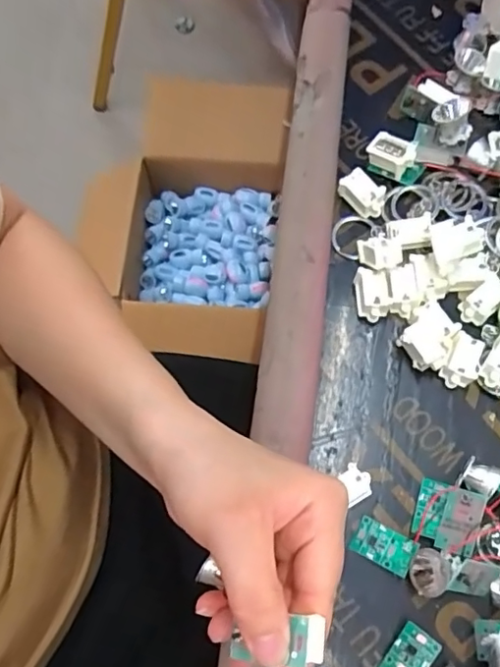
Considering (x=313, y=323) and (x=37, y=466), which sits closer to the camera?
(x=313, y=323)

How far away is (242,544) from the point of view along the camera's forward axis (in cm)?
20.2

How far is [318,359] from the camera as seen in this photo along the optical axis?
32.7 centimetres

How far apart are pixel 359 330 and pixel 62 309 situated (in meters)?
0.172

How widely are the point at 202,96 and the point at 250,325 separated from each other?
44.8cm

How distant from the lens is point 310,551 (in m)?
0.216

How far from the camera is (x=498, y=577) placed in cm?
26.2

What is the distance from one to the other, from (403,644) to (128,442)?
6.58 inches

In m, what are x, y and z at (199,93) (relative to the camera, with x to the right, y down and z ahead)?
(-0.087, -0.426, 1.100)

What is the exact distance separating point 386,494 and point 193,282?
796 mm

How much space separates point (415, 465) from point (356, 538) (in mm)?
53

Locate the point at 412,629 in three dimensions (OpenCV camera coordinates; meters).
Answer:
(0.079, 0.144, 0.251)

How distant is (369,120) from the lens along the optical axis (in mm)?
388

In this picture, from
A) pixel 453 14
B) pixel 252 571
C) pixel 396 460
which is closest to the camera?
pixel 252 571

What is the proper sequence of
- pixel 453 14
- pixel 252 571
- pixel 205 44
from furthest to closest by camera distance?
1. pixel 205 44
2. pixel 453 14
3. pixel 252 571

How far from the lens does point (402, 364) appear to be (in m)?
0.323

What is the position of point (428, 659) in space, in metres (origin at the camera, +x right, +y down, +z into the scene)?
(0.085, 0.155, 0.243)

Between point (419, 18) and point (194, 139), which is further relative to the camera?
point (194, 139)

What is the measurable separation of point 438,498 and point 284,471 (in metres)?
0.104

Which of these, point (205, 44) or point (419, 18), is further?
point (205, 44)

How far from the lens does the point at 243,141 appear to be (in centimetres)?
106.1

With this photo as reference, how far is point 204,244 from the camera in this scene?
1072 millimetres

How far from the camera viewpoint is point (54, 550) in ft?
1.174
